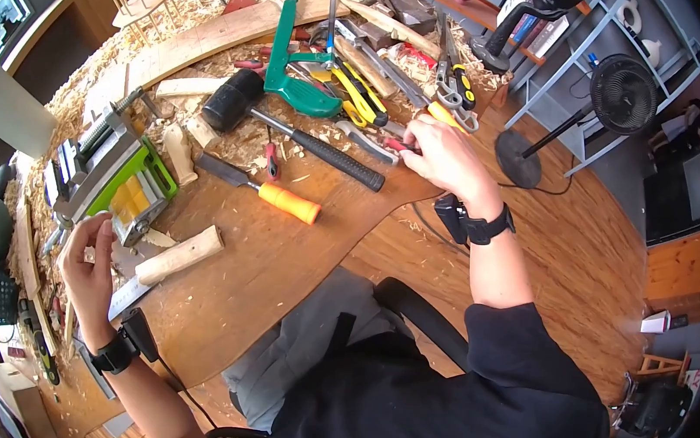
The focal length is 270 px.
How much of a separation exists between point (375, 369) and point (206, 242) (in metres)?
0.29

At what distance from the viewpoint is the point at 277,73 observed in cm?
32.8

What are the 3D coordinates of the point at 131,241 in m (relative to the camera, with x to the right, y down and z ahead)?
(-0.280, 0.032, 0.257)

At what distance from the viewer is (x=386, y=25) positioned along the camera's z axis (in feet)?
1.19

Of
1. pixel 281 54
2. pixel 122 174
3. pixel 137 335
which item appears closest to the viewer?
pixel 137 335

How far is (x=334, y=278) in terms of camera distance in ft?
1.85

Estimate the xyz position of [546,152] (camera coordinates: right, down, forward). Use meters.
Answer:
(1.263, -0.407, 1.325)

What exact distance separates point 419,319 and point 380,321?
0.302ft

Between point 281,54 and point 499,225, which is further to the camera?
point 281,54

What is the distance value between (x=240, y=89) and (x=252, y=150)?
0.287ft

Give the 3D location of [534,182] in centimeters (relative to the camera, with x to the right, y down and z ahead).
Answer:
(103.0, -19.5, 122.2)

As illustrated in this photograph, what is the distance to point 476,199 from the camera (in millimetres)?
275

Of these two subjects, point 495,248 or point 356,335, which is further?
point 356,335

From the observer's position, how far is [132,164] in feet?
0.84

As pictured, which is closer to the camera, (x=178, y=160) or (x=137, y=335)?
(x=137, y=335)

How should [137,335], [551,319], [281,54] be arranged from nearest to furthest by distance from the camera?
1. [137,335]
2. [281,54]
3. [551,319]

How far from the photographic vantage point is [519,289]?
28.4cm

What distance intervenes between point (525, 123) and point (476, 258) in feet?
4.83

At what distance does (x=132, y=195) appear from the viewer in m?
0.26

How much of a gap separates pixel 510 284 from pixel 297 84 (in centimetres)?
38.1

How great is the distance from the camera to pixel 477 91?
43.2 centimetres

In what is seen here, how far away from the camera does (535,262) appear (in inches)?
45.65

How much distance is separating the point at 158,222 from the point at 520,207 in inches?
55.51
